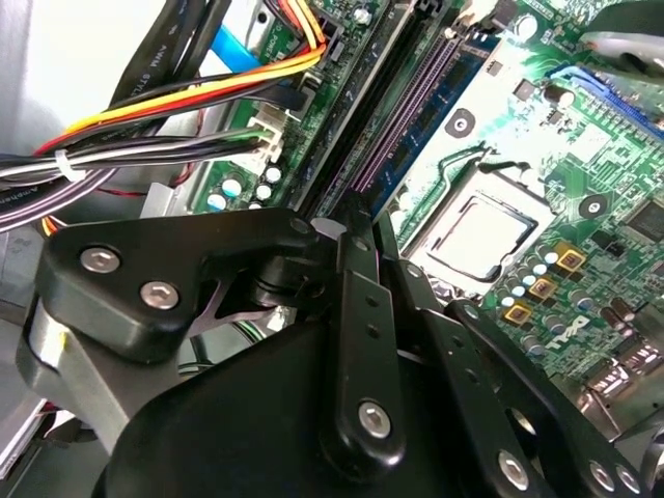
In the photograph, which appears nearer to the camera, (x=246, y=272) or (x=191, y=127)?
(x=246, y=272)

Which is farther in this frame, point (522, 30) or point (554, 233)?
point (554, 233)

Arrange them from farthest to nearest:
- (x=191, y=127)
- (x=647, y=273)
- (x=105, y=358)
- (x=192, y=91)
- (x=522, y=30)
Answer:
(x=647, y=273) → (x=191, y=127) → (x=522, y=30) → (x=192, y=91) → (x=105, y=358)

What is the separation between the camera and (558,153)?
168 millimetres

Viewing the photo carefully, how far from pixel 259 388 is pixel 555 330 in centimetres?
19.1

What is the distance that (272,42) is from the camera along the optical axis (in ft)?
0.487

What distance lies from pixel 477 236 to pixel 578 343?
10.1 centimetres

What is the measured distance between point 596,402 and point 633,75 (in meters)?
0.196

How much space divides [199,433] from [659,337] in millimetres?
243

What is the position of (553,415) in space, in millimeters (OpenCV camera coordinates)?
(50, 38, 92)

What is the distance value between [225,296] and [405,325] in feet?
0.160

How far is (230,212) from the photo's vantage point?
0.108 meters

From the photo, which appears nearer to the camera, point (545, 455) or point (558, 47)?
point (545, 455)

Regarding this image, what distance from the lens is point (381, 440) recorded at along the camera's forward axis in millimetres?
63

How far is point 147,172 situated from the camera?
0.617 feet

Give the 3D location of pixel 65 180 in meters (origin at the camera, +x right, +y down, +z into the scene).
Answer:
(-0.079, -0.020, 0.121)

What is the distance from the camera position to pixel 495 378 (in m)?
0.108

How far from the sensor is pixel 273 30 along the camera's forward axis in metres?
0.147

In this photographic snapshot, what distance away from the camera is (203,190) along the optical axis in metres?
0.182

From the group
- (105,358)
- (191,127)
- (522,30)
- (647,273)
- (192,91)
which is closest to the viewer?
(105,358)

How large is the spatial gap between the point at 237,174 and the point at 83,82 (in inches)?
2.97

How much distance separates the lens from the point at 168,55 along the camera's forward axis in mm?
102

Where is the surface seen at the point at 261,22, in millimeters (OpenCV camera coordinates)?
(-25, -81, 148)
